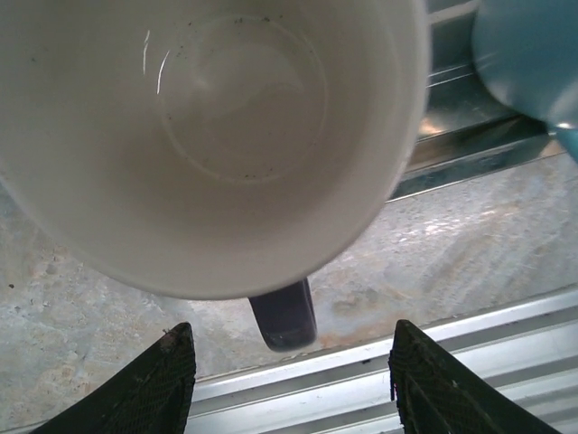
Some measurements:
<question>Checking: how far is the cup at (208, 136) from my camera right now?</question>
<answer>Roughly 14.6 centimetres</answer>
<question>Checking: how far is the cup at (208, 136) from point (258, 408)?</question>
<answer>Roughly 13.9 centimetres</answer>
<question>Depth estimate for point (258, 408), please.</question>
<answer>Roughly 18.3 centimetres</answer>
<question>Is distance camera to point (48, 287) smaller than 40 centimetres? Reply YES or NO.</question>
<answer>YES</answer>
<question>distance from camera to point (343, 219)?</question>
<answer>Roughly 7.6 centimetres</answer>
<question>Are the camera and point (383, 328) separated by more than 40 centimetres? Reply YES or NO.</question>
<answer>NO</answer>
